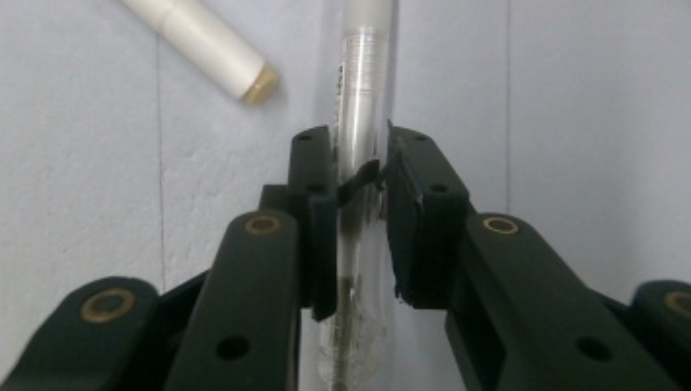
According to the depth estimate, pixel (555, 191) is 4.5 inches from the camera.
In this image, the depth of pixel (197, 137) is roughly 4.5 inches.
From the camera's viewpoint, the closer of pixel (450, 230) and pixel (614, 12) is pixel (450, 230).
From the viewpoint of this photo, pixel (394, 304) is 4.1 inches away.
